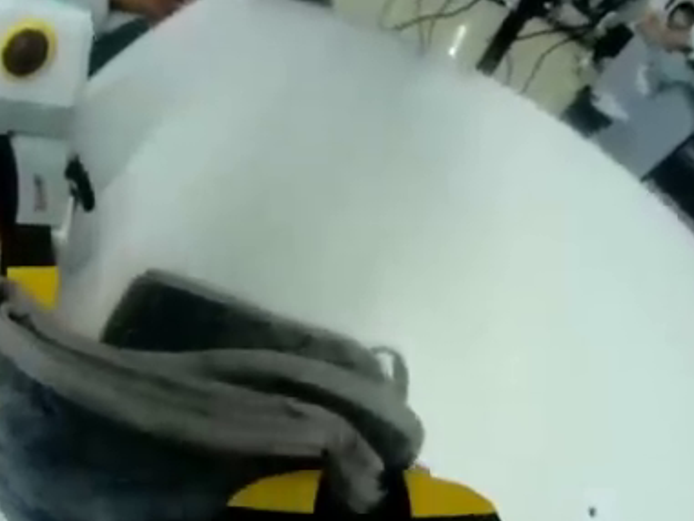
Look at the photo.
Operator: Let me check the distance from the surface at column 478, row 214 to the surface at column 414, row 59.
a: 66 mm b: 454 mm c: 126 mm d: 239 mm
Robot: d
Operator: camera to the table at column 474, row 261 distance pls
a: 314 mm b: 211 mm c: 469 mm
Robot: a
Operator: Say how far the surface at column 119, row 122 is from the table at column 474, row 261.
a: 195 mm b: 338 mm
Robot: b
